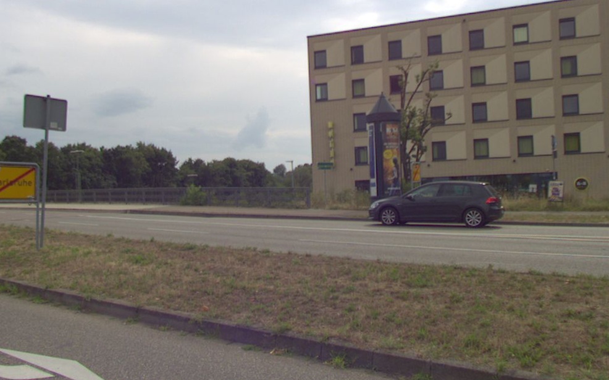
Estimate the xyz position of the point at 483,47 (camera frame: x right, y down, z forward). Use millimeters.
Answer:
(13686, -10652, 48738)

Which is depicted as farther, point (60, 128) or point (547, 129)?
point (547, 129)

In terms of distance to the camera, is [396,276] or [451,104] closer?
[396,276]

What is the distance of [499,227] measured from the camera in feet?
62.2

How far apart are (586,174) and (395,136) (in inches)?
925

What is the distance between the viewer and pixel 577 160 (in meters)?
46.7

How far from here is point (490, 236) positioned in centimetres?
1617

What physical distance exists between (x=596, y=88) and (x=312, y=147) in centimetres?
2155

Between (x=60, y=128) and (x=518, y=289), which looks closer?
(x=518, y=289)

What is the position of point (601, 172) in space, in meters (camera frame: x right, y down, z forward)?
(21.09, -1.22, 46.26)

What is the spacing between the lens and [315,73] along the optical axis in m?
52.8

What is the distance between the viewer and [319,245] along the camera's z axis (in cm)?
1345

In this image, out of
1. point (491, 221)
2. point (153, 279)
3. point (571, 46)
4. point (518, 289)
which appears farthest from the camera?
point (571, 46)

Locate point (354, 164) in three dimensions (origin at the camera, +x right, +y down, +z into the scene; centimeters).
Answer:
(408, -208, 5192)

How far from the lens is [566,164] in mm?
46916

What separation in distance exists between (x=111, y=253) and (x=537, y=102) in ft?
141

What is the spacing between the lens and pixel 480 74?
161 feet

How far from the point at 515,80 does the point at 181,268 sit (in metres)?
43.9

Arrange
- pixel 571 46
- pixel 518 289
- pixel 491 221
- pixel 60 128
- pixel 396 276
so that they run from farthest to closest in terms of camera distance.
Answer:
pixel 571 46 → pixel 491 221 → pixel 60 128 → pixel 396 276 → pixel 518 289

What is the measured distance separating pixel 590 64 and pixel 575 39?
205 centimetres

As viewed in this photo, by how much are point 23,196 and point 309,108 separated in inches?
1690

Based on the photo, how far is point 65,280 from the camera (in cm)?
861

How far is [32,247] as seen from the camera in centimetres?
1157
